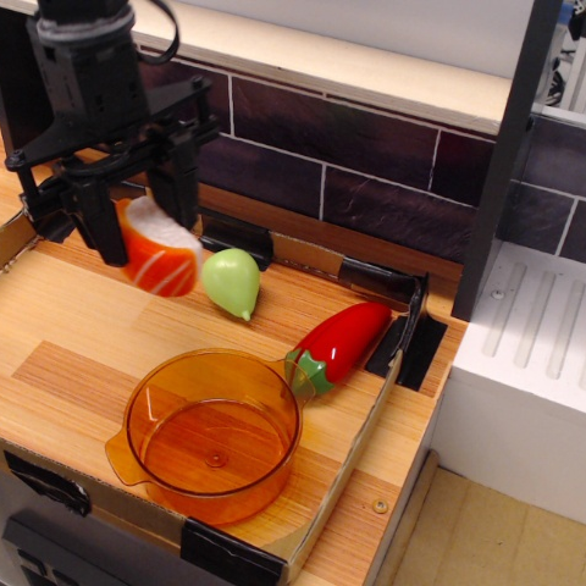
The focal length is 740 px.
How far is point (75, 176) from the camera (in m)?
0.323
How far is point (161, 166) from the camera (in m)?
0.354
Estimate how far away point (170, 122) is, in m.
0.346
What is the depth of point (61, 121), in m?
0.336
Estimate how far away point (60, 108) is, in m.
0.336
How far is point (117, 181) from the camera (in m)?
0.340
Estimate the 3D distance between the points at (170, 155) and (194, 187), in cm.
2.3
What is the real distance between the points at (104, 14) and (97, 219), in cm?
8.8
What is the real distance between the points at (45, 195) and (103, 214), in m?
0.026
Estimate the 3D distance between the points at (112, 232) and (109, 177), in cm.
2.5
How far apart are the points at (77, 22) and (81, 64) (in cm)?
1.6
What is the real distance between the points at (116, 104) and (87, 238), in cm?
7.4
